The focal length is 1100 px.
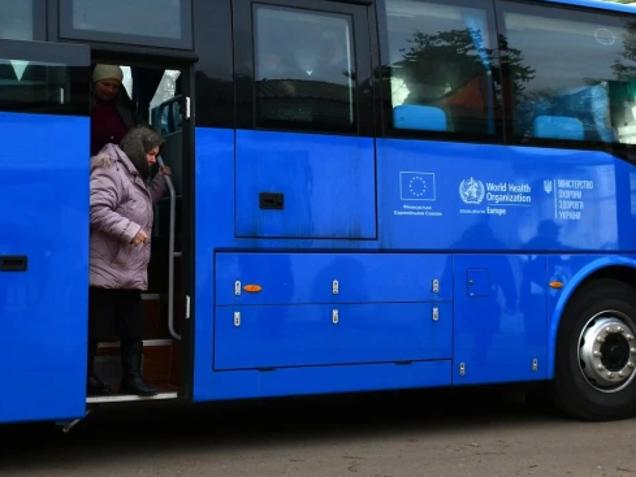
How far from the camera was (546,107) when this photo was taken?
28.1 feet

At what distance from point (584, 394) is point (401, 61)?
297 cm

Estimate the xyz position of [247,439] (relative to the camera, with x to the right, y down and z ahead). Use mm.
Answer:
(-504, 1428, 7885)

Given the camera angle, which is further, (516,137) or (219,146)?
(516,137)

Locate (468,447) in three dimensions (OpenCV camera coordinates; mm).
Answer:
(1007, 1405, 7625)

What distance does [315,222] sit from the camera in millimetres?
7347

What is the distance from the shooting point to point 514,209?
8280mm

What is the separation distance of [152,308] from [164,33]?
183 cm

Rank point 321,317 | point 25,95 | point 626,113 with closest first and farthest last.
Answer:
point 25,95
point 321,317
point 626,113

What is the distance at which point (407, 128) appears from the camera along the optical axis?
7802mm

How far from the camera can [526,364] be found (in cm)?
838

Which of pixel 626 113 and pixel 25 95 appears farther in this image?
pixel 626 113

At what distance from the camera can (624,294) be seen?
352 inches

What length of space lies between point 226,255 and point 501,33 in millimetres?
2955

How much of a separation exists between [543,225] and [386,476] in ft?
8.84

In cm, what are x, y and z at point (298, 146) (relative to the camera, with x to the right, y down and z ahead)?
(-13, -61, 730)

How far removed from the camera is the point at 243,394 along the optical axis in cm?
707

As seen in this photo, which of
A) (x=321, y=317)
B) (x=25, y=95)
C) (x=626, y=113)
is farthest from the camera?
(x=626, y=113)

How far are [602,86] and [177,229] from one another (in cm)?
371

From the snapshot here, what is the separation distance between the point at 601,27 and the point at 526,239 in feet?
6.53

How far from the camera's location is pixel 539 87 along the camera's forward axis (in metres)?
8.56

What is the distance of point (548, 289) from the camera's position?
27.8 ft

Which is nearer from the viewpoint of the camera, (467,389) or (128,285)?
(128,285)
